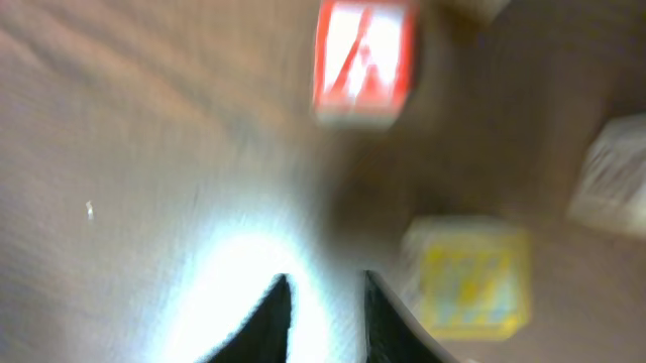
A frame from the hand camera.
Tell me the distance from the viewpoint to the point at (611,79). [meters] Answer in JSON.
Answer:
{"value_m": 0.124}
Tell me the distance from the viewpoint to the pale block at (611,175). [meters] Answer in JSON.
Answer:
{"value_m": 0.118}
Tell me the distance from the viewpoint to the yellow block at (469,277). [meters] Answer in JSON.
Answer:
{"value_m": 0.103}
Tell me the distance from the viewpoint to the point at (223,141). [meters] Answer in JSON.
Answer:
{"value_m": 0.138}
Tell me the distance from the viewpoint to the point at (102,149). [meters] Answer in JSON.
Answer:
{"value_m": 0.142}
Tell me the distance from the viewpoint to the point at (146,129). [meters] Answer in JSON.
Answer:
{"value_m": 0.140}
